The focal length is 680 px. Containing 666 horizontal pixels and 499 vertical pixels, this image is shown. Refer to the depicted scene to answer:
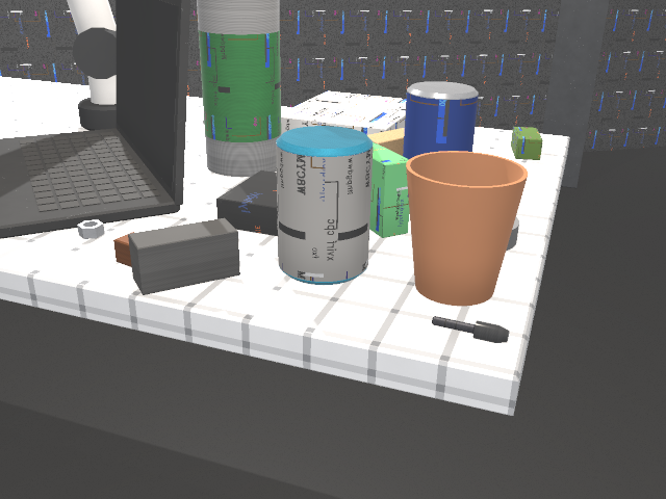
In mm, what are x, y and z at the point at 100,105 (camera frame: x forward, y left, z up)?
(926, 316, 196)

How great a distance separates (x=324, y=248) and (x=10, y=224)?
291 millimetres

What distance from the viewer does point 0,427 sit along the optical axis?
57.88 inches

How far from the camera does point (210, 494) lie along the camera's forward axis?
4.267 feet

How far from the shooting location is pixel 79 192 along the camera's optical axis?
0.675 metres

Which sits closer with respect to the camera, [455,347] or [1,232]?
[455,347]

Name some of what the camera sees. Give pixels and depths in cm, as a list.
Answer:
- cup [461,221]: 46.5 cm
- can [324,203]: 49.7 cm
- nut [91,229]: 60.1 cm
- plug [477,330]: 45.4 cm

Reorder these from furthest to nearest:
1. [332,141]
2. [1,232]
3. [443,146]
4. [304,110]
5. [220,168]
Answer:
[304,110]
[220,168]
[443,146]
[1,232]
[332,141]

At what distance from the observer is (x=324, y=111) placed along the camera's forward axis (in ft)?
2.839

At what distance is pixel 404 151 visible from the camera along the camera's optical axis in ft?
2.376

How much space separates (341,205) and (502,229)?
11.7 cm

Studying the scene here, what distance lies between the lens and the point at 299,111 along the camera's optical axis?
86.3 cm

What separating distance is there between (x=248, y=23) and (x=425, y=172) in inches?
11.69

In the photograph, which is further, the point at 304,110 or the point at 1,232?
the point at 304,110

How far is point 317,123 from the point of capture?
0.820 meters

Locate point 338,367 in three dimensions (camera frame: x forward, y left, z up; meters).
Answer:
(0.465, -0.004, -0.081)

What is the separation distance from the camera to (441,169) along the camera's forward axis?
52.9 cm

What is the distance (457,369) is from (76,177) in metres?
0.476
